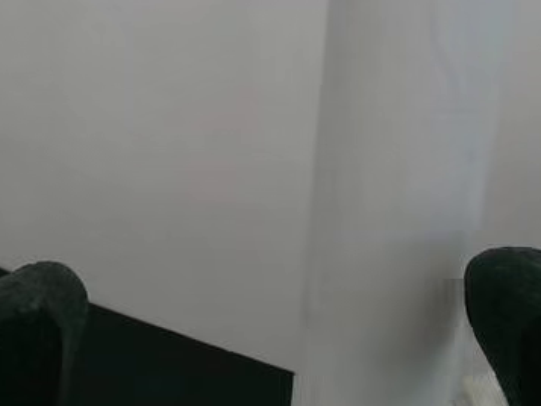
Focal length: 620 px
Say whether the spot at [235, 90] is located less than 33 centimeters from the camera that shot this.
A) Yes
B) No
B
Estimate depth: the spot at [14, 367].
A) 7.0 centimeters
B) 12.2 centimeters
C) 21.3 centimeters
A
Estimate the distance from the camera to the leg at [397, 208].
A) 19.7 centimeters
B) 9.4 centimeters
C) 2.1 centimeters
D) 4.5 centimeters
B
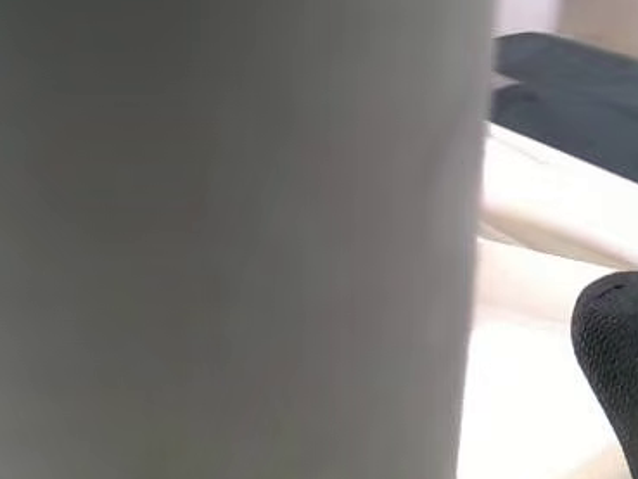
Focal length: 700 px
Say whether the leg at [125, 230] is located less than 10 centimeters from the camera that shot this.
A) No
B) Yes
B
Estimate depth: the spot at [125, 396].
A) 5.9 centimeters
B) 9.6 centimeters
A
Estimate the distance from the camera to the spot at [256, 14].
A) 5.5 centimeters
B) 3.0 centimeters
C) 1.7 centimeters
D) 9.9 centimeters
A
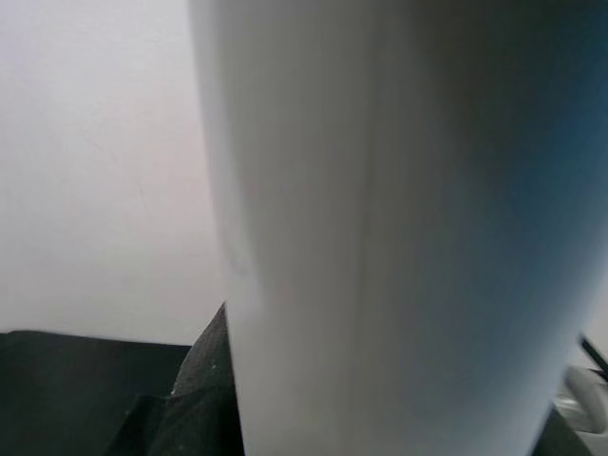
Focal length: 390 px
Say whether the leg at [381, 229] is located less than 20 centimeters from the camera that shot this.
A) No
B) Yes
B
Estimate depth: the spot at [317, 429].
A) 12.4 centimeters
B) 23.0 centimeters
C) 6.7 centimeters
C
Estimate the distance from the camera to the spot at [458, 359].
A) 6.8 centimeters
B) 4.7 centimeters
A
